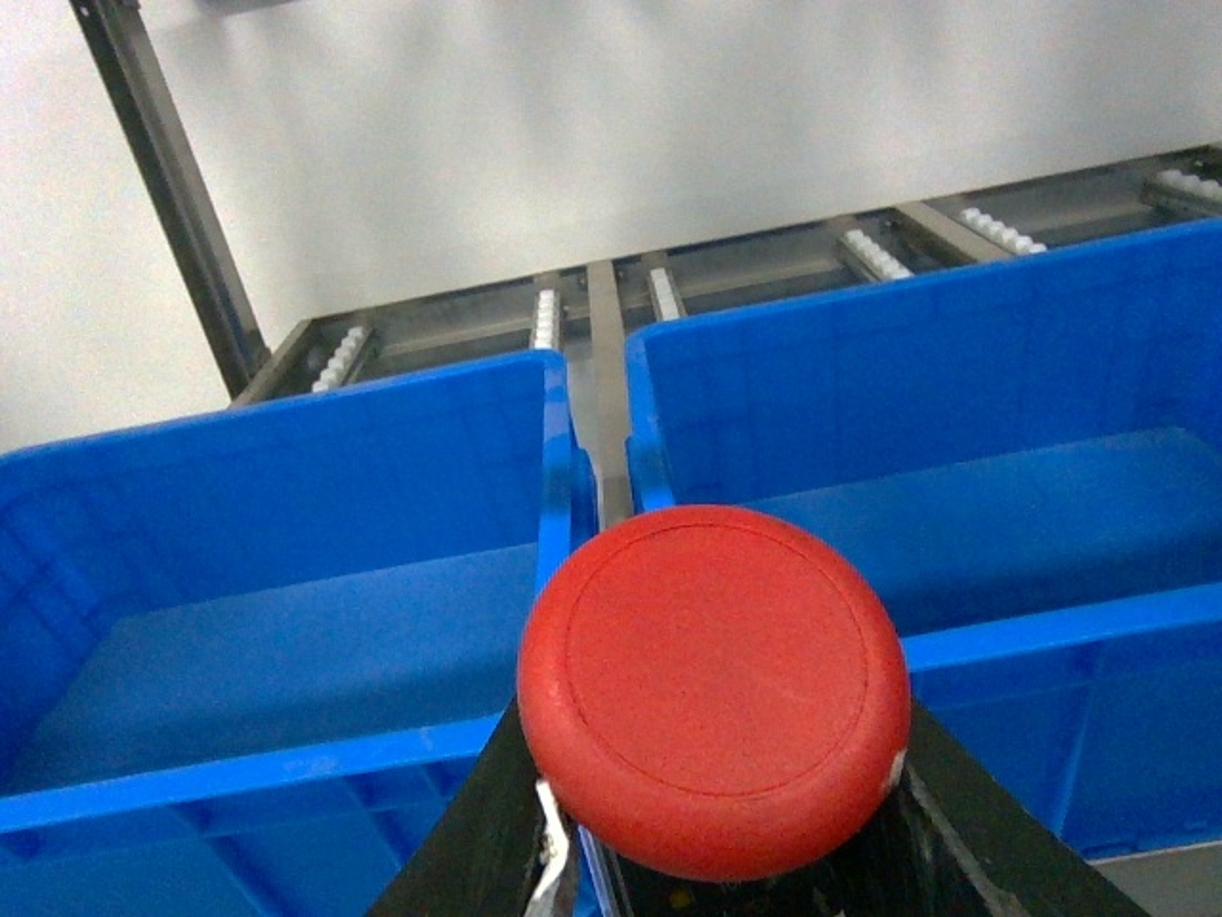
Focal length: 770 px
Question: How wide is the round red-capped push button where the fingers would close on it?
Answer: 3 centimetres

